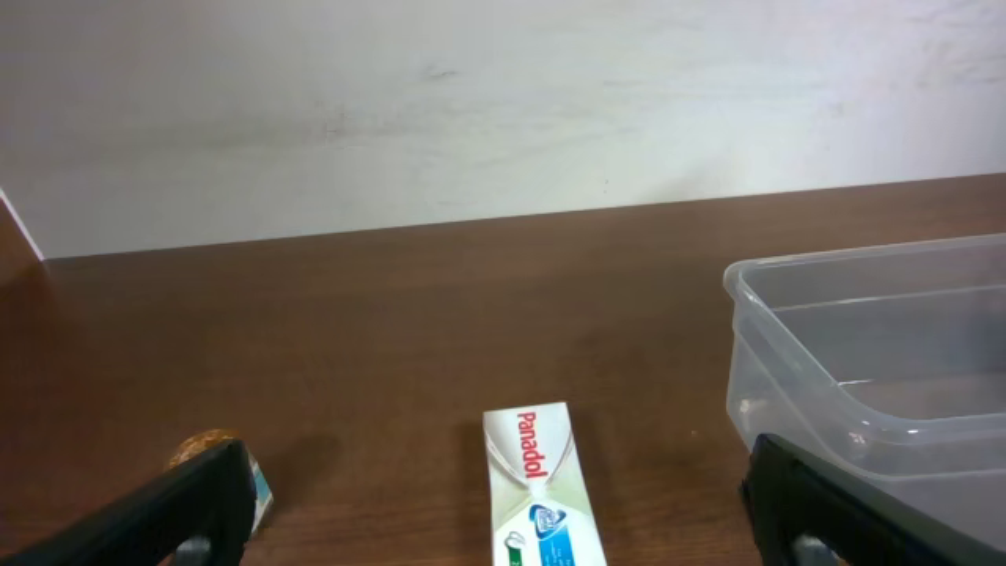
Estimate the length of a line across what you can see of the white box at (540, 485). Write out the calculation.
Physical size: about 4.6 cm
Edges: (491, 489), (584, 483)
Size in pixels = sqrt((584 - 491)^2 + (489 - 483)^2) = 93 px
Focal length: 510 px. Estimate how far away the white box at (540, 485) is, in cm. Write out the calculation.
Depth = focal length * physical size / size in pixels = 510 * 4.6 / 93 = 25.2 cm
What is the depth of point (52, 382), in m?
0.407
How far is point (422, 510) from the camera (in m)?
0.281
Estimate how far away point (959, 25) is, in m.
0.541
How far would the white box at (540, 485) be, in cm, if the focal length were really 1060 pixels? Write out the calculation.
Depth = focal length * physical size / size in pixels = 1060 * 4.6 / 93 = 52.4 cm
